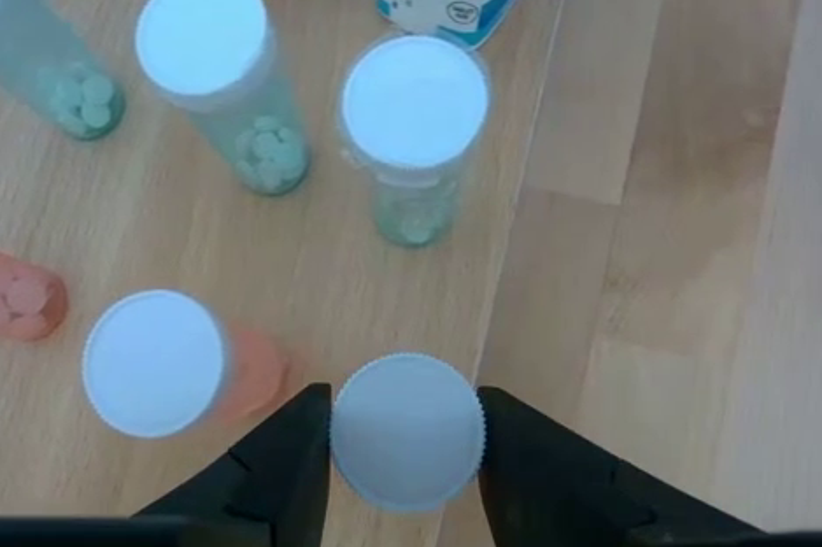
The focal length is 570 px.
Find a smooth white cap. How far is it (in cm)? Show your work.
Position in the image: (158, 344)
Opposite edges: (155, 290), (155, 437)
Span in pixels = 437 - 290 = 147 px
Actual span ≈ 2.6 cm
Distance = focal length × actual span / span in pixels = 570 × 2.6 / 147 = 10.1 cm
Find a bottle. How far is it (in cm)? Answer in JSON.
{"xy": [2, 30], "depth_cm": 12.5}
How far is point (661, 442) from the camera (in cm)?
18.9
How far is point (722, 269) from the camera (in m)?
0.195
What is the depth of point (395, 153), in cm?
10.1
